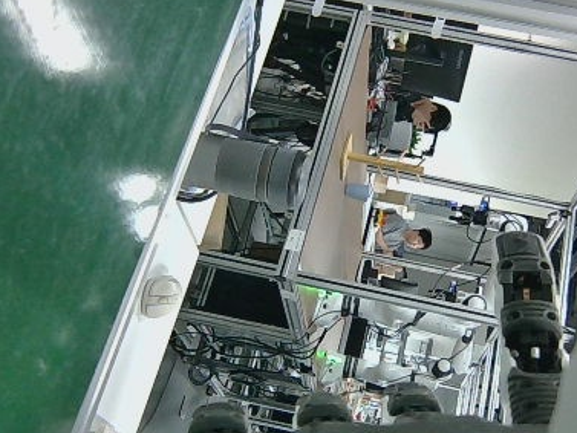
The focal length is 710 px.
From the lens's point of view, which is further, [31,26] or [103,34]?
[103,34]

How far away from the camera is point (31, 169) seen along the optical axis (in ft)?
0.613

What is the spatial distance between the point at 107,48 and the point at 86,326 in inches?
3.64

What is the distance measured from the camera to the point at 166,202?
0.992 feet

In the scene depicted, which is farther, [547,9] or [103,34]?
[547,9]

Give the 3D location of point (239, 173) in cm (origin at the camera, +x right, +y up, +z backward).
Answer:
(-5.9, 5.2, -88.1)

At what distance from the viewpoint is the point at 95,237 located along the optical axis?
0.778 ft

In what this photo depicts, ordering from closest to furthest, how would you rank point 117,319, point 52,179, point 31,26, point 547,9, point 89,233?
point 31,26, point 52,179, point 89,233, point 117,319, point 547,9

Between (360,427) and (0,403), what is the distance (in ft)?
0.482

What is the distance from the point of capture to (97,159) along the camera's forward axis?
0.737 feet

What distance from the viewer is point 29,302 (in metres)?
0.203

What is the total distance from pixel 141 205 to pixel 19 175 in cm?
9.2

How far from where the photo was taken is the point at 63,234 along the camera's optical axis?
0.698 feet

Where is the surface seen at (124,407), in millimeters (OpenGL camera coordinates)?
(-248, -292, -1104)

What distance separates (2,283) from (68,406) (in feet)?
0.250

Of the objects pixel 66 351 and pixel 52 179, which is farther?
pixel 66 351

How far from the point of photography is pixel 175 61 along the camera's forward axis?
0.272 meters

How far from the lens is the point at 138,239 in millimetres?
277

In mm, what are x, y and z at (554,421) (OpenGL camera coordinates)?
(27, -21, -69)

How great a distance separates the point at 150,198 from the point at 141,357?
907mm

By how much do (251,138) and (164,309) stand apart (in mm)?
358

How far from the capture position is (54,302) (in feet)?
0.714

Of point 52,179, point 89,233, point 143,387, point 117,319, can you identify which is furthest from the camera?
point 143,387
